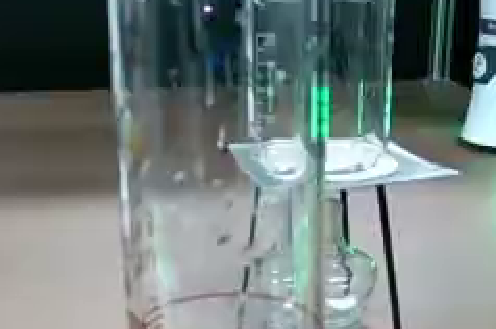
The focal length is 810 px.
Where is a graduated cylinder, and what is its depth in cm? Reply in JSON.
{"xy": [219, 259], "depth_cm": 11.1}
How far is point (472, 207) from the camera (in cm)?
91.4
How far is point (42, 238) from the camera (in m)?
0.808
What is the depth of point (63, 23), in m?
1.580
